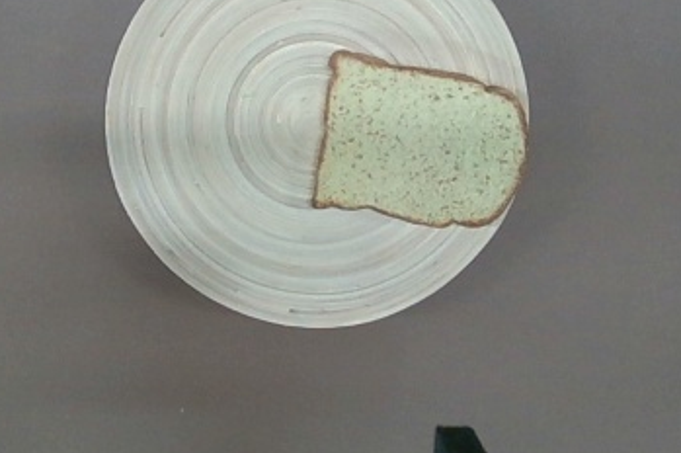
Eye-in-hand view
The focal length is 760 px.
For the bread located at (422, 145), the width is 14.0 cm.
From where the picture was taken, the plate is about 56.1 cm away.
